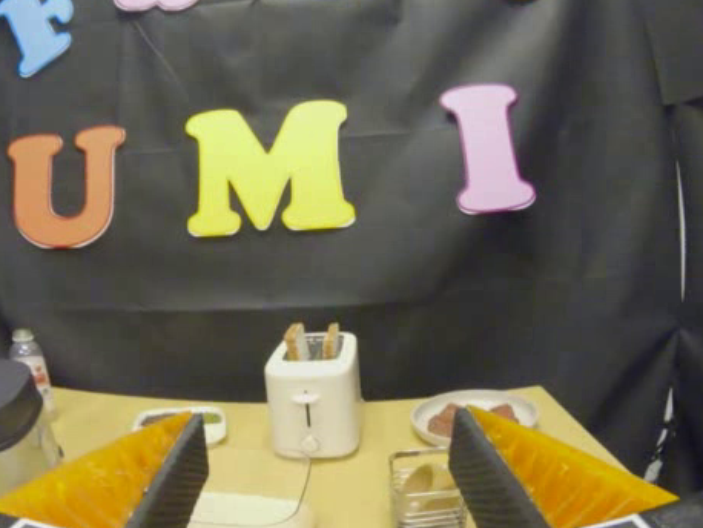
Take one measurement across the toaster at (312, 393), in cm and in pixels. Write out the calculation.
Actual size ≈ 13.3 cm
Opposite edges: (266, 393), (361, 393)
Size in pixels = 361 − 266 = 95 px
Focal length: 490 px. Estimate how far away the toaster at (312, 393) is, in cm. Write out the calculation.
Distance from the camera = focal length × actual size ÷ size in pixels = 490 × 13.3 ÷ 95 = 68.6 cm
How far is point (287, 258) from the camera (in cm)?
100.2
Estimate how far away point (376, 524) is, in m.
0.452
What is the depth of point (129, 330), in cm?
99.3
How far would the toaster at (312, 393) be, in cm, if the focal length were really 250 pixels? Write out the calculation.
Distance from the camera = focal length × actual size ÷ size in pixels = 250 × 13.3 ÷ 95 = 35.0 cm
